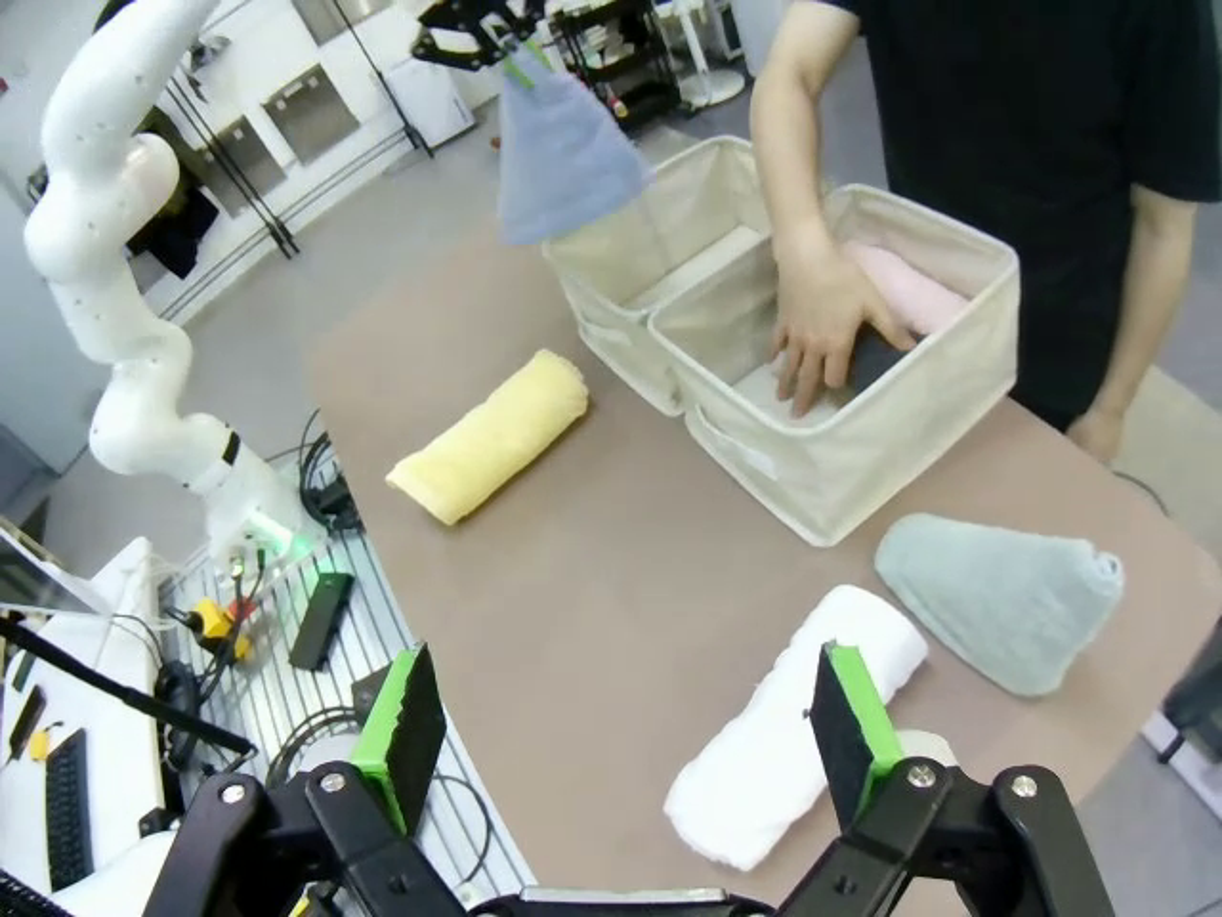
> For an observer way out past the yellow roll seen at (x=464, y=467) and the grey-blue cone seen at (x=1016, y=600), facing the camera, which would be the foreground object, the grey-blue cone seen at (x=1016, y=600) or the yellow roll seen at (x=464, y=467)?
the yellow roll
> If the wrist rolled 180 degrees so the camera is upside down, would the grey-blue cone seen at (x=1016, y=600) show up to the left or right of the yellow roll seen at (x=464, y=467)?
left
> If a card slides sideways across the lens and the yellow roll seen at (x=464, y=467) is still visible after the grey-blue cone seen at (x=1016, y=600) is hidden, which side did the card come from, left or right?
right
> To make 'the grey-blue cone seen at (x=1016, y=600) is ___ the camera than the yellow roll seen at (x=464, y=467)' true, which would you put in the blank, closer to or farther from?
closer to
